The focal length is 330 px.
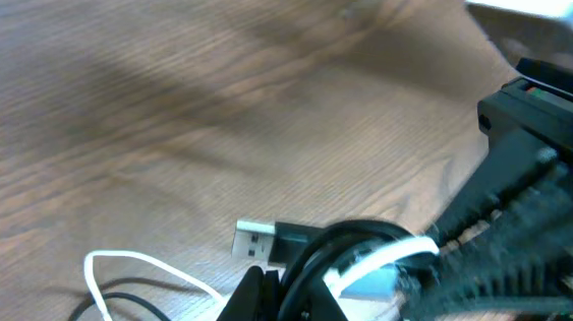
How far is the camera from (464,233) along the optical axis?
12.2cm

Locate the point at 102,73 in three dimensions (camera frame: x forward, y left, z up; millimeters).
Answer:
(319, 179, 84)

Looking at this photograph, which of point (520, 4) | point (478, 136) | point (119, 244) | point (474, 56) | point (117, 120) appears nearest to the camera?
point (520, 4)

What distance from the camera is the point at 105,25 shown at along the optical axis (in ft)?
1.082

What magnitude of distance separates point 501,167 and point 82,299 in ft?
1.033

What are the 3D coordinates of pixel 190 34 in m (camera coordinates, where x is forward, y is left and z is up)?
(0.353, 0.102, 0.135)

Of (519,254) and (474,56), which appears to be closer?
(519,254)

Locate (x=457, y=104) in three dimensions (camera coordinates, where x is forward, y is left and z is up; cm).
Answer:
(43.3, -22.2, 7.3)

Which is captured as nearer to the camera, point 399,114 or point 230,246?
point 230,246

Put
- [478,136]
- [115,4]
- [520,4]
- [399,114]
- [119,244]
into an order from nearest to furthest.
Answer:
[520,4], [119,244], [115,4], [399,114], [478,136]

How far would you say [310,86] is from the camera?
379 mm

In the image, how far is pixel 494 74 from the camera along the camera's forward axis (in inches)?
18.23

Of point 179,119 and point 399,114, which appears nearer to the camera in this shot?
point 179,119

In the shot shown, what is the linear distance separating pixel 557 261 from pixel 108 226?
0.309 metres

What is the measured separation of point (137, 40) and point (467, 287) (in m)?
0.351

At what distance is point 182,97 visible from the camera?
1.100 feet

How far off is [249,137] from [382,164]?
6.10 inches

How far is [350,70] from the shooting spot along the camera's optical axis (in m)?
0.398

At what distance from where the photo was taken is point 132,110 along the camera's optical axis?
0.319 meters

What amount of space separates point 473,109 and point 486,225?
1.232 ft

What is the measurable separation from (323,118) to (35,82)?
28.3 centimetres

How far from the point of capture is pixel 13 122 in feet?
0.945

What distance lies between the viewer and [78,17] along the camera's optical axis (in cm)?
32.4
